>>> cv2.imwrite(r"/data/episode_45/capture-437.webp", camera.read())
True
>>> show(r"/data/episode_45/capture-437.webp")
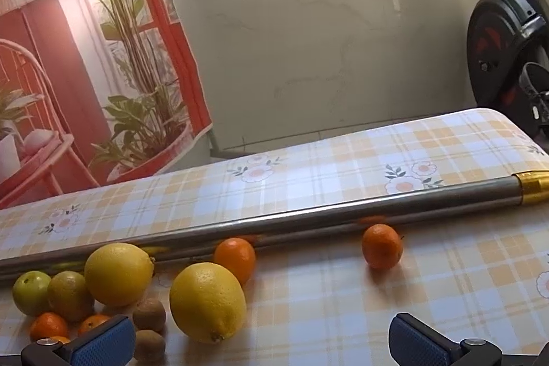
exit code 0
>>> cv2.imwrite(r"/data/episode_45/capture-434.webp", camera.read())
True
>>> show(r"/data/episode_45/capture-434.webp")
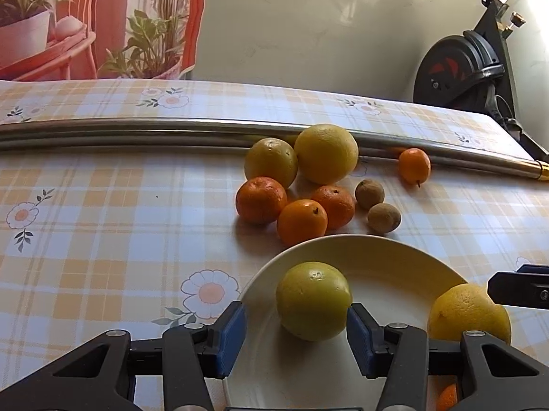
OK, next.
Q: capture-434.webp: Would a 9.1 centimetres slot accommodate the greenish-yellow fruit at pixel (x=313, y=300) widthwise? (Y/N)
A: Y
